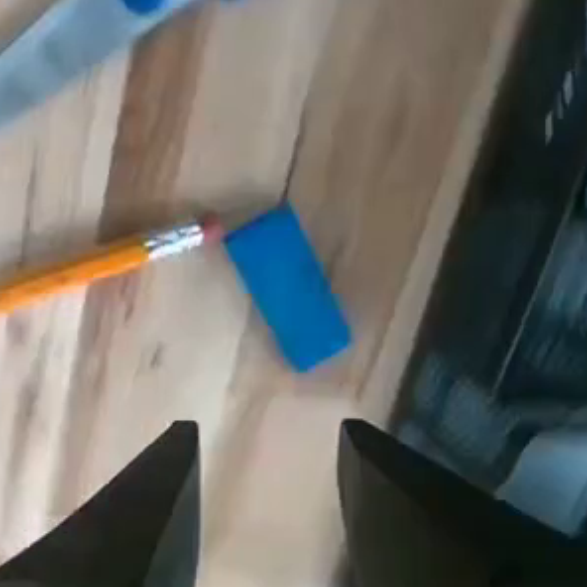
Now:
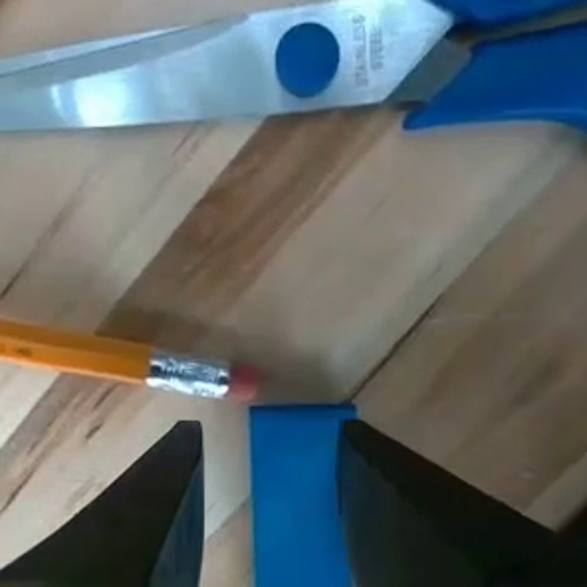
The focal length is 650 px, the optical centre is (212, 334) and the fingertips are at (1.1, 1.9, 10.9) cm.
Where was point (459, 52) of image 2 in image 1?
out of view
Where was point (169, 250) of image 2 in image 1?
[116, 165]
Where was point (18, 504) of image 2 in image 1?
[108, 389]
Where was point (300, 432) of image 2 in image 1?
[264, 238]
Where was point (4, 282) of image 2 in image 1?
[19, 243]
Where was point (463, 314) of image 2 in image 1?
[327, 105]
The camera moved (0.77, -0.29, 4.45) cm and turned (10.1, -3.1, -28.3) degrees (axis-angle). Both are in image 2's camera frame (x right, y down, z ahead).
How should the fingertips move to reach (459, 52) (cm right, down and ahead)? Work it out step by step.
In image 1: out of view, so can't triangulate
Depth ≈ 9.7 cm
Right of the camera = (x - centre x) × depth / focal length = (459 - 212) × 9.7 / 650 = 3.7 cm
Down from the camera = (y - centre y) × depth / focal length = (52 - 334) × 9.7 / 650 = -4.2 cm
Offset = (right, down, depth) - fingertips = (3.7, -4.2, 9.7) - (1.1, 1.9, 10.9) = (2.6, -6.1, -1.2) cm
If I closed now, would that point be between the fingertips? no
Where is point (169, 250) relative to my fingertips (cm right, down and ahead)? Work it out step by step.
In image 1: (116, 165)
Lens distortion: small
Without the rotation = (116, 165) rotated by (-10.1, 3.1, 28.3) degrees = (214, 263)
Disparity in x = 214 - 169 = 45 px
Pixels from centre = 214 - 212 = 2 px
Depth = (focal length × move right - pixels from centre × move ahead) / disparity = (650 × 0.77 - 2 × 4.45) / 45 = (500.5 - 8.9) / 45 = 491.6 / 45 = 10.9 cm
Right of the camera = (x - centre x) × depth / focal length = (169 - 212) × 10.9 / 650 = -0.7 cm
Down from the camera = (y - centre y) × depth / focal length = (250 - 334) × 10.9 / 650 = -1.4 cm
Offset = (right, down, depth) - fingertips = (-0.7, -1.4, 10.9) - (1.1, 1.9, 10.9) = (-1.8, -3.3, 0.0) cm
If I closed now, would that point be between the fingertips? no
